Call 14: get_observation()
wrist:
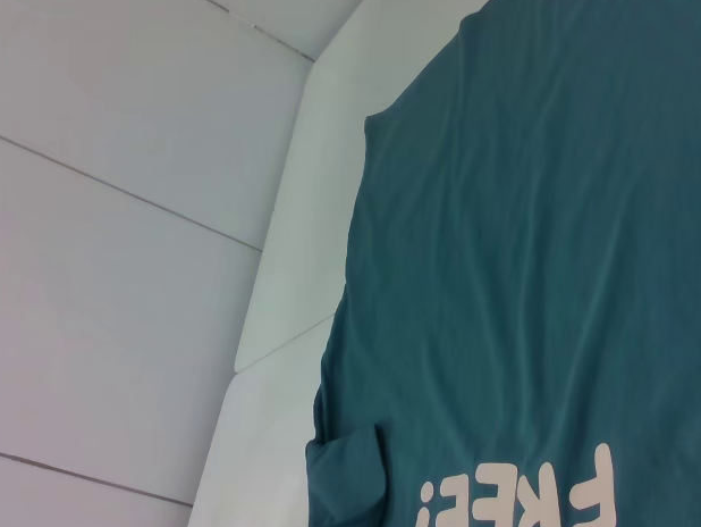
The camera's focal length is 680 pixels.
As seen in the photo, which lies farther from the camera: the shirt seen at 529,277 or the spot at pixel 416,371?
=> the spot at pixel 416,371
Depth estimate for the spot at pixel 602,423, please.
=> 350 mm
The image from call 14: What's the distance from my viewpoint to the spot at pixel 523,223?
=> 479 mm
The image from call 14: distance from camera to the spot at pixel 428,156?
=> 660 mm
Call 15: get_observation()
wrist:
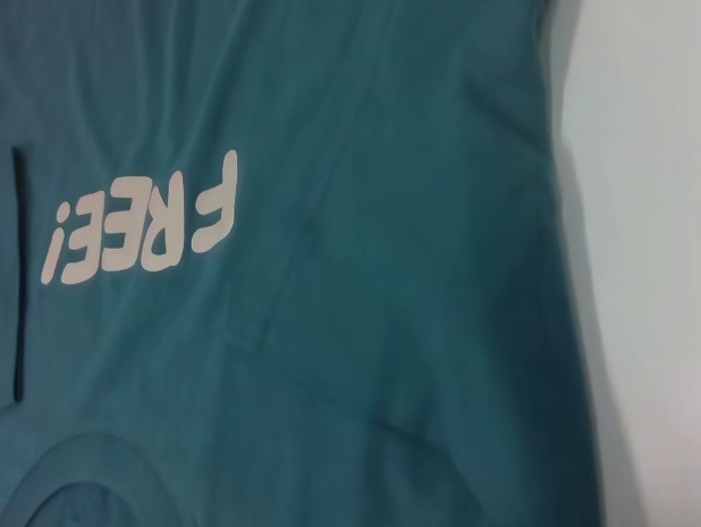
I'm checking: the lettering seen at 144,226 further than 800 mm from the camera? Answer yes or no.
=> no
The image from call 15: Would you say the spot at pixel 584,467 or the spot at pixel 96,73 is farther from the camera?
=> the spot at pixel 96,73
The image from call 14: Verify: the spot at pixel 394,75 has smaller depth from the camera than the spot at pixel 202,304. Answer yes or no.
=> yes
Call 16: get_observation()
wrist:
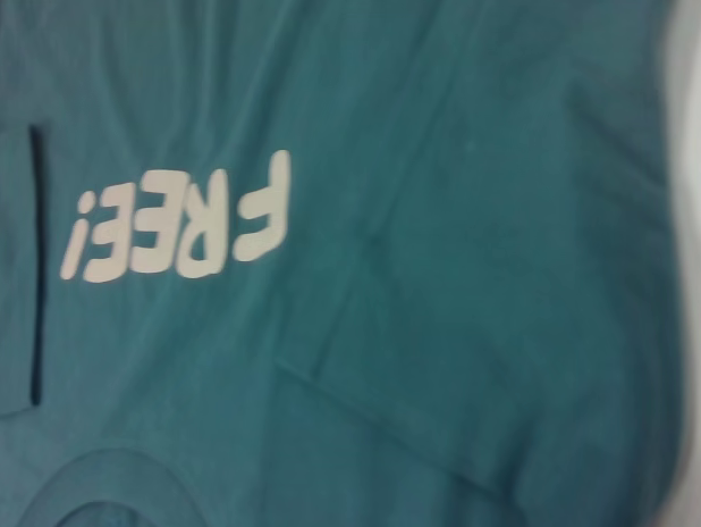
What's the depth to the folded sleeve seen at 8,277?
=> 426 mm
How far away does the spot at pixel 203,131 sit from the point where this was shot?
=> 351 mm
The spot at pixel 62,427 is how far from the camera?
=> 359 mm
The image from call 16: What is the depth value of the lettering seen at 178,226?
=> 343 mm
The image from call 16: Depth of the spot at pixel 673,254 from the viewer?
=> 207 mm
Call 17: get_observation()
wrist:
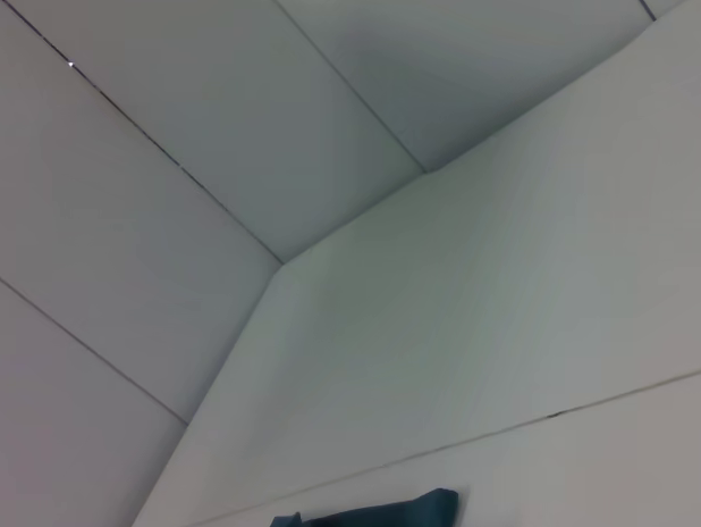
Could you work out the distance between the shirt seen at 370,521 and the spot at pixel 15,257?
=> 709 mm
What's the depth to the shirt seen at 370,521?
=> 557 mm
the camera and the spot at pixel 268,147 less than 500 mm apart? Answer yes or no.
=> no
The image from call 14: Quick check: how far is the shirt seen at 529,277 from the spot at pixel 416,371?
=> 128 mm
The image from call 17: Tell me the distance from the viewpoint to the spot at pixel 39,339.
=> 994 mm
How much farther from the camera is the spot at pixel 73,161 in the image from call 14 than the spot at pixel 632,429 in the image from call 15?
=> 784 mm
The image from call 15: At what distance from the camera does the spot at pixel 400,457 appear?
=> 238 mm
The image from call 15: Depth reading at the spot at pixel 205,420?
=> 304 mm
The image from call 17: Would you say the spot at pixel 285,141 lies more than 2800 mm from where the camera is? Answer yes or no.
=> no
